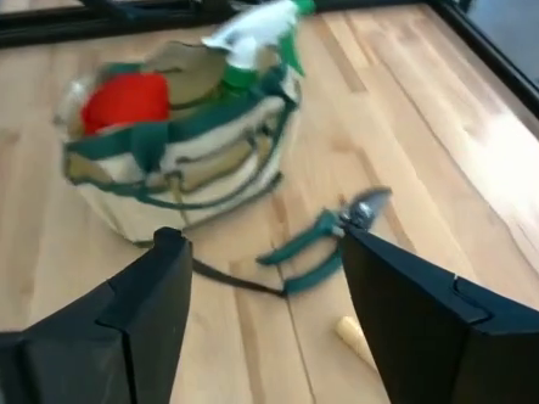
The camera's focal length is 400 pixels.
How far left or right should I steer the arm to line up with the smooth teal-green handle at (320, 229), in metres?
0.066 to the right
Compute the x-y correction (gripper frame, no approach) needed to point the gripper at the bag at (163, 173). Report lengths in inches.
2.5 to the left; 1.4 down
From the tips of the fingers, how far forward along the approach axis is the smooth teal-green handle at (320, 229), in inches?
9.4
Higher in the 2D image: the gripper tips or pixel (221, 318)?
the gripper tips
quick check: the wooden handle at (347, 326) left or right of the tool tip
right
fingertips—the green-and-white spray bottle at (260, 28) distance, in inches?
9.0
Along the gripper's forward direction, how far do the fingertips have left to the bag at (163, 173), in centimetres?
16.6
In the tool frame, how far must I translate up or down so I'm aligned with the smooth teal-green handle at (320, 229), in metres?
0.117 down
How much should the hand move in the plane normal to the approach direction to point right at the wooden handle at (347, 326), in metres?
0.076 to the right; 0.165 down
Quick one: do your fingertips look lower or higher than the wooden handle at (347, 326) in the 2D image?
higher
